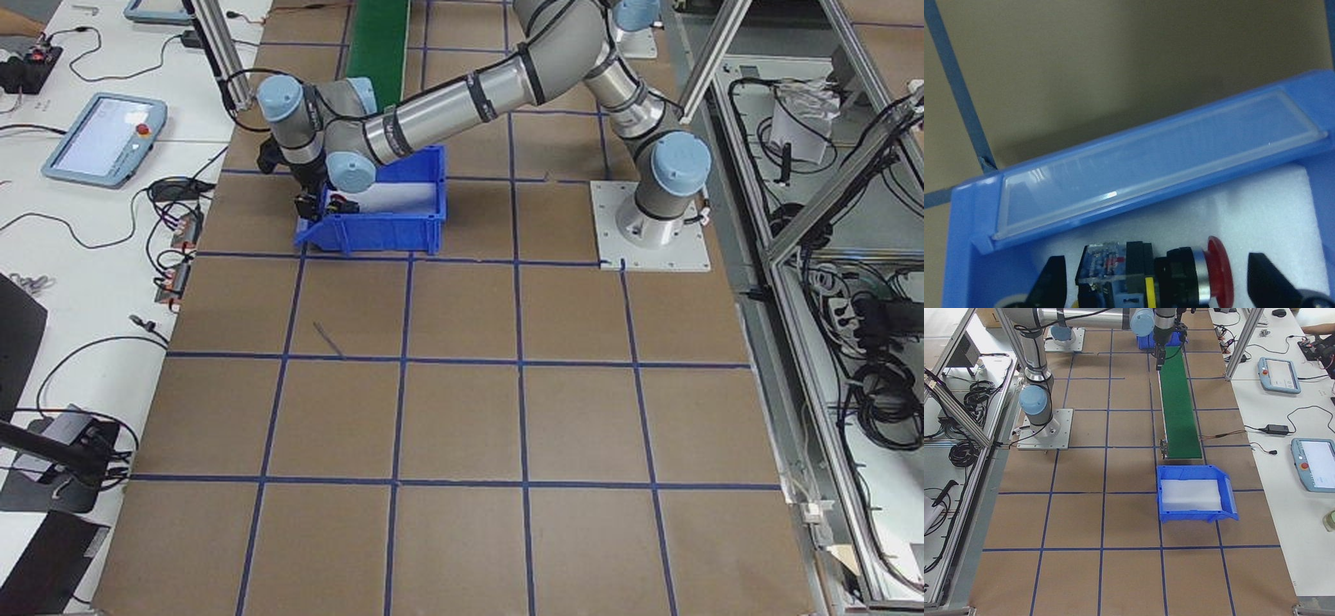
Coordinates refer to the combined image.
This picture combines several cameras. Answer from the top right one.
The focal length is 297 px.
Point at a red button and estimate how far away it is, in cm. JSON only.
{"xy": [1215, 280], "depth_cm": 14.8}
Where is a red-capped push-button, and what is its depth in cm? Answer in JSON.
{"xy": [1181, 282], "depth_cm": 14.7}
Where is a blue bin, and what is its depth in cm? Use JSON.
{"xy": [962, 256], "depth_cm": 13.1}
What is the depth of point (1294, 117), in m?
0.14
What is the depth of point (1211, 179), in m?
0.13
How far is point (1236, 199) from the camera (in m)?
0.18
